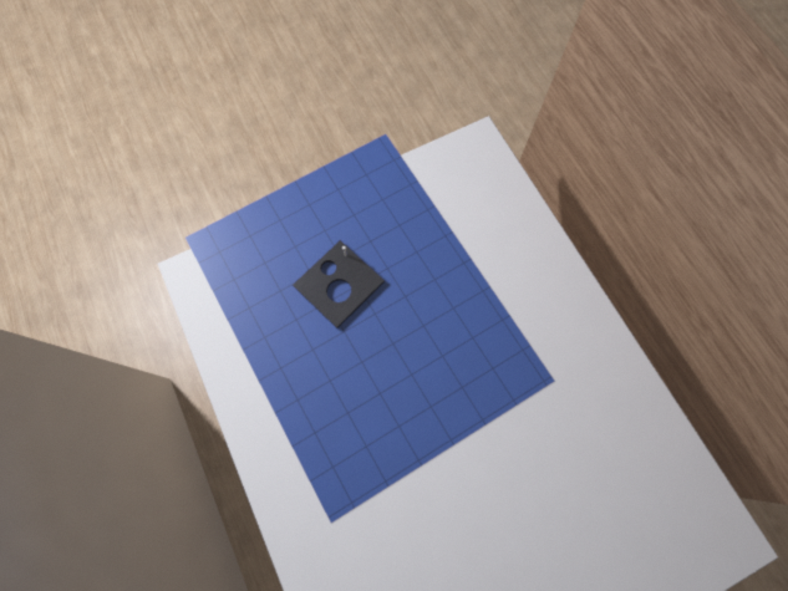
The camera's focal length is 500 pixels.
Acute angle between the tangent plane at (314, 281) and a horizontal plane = 0 degrees
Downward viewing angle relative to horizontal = 73 degrees
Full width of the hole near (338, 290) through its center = 3.9 cm
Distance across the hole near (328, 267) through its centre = 2.6 cm
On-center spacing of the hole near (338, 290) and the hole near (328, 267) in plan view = 4.2 cm
